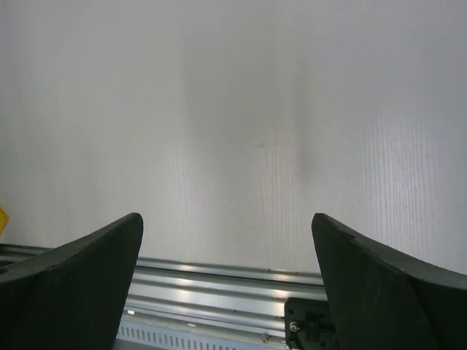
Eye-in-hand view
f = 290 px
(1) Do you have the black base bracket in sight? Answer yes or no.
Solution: Yes.
